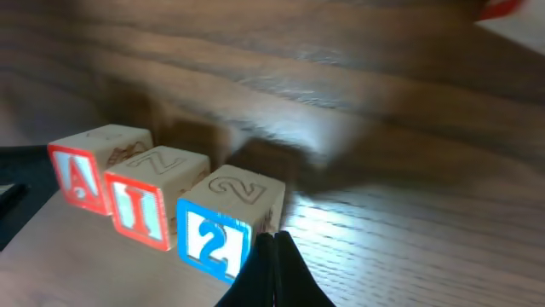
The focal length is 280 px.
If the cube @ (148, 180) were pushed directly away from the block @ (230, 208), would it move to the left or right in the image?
Left
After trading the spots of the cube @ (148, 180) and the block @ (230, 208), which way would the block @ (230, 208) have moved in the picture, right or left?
Left
